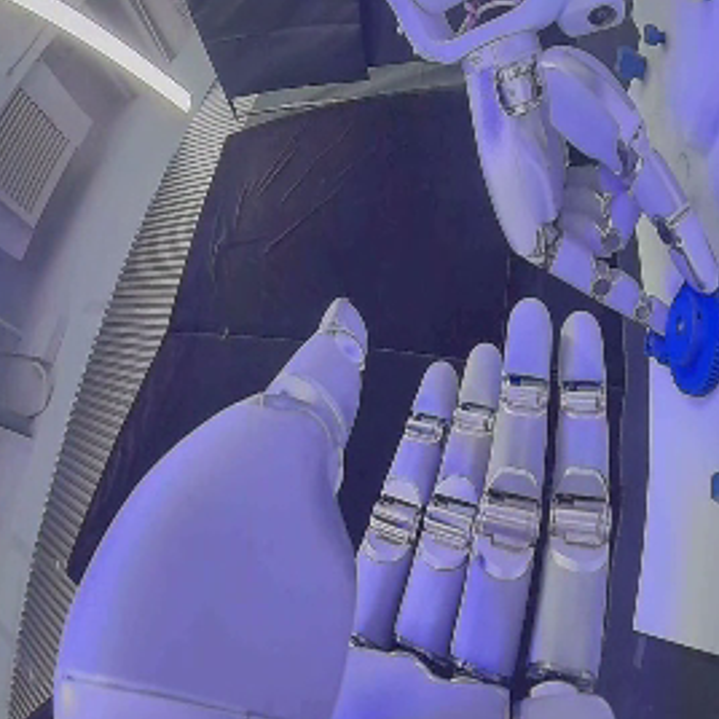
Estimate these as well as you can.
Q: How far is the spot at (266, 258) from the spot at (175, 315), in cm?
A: approximately 36.0 cm
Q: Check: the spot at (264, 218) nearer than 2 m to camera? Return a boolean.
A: true
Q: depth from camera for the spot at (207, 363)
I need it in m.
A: approximately 0.992 m
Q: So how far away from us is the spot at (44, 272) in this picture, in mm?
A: approximately 1491 mm
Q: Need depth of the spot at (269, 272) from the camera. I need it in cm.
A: approximately 102.6 cm
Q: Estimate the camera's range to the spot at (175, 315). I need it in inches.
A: approximately 44.1 in
